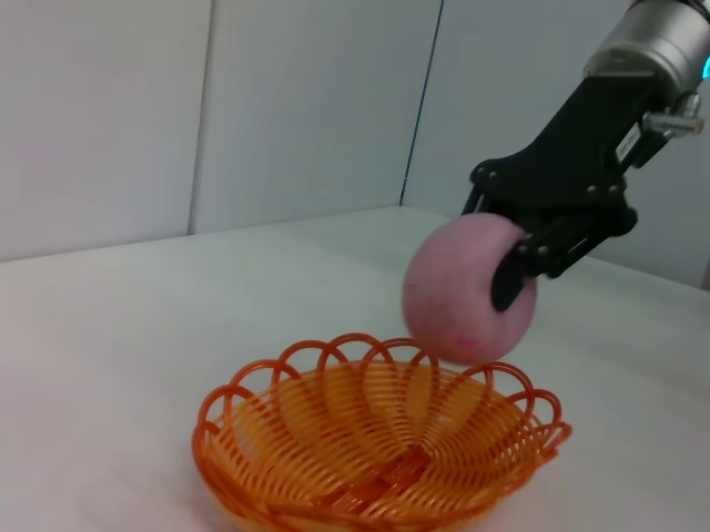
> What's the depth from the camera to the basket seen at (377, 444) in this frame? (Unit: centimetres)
32.6 cm
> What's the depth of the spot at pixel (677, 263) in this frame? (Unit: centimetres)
80.9 cm
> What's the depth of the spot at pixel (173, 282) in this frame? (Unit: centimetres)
50.9 cm
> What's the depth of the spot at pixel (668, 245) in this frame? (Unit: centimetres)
81.0 cm
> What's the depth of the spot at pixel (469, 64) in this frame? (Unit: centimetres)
88.7 cm
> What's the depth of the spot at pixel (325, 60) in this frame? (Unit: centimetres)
69.7 cm
